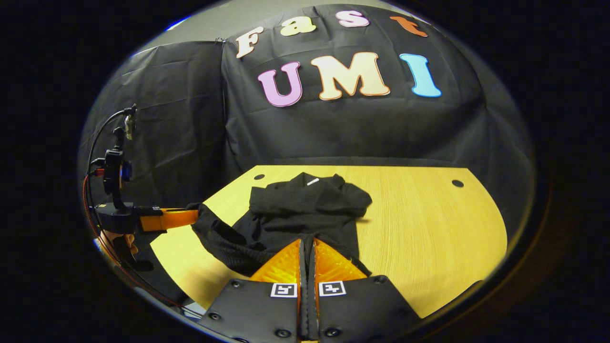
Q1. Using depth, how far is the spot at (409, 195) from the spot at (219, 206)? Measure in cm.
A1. 59.3 cm

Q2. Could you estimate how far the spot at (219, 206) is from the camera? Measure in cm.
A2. 47.4 cm

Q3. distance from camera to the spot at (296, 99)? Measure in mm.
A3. 706 mm

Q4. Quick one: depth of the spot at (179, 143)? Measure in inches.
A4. 24.9 in

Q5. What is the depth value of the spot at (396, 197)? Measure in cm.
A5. 37.7 cm

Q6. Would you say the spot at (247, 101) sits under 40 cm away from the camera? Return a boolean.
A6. false

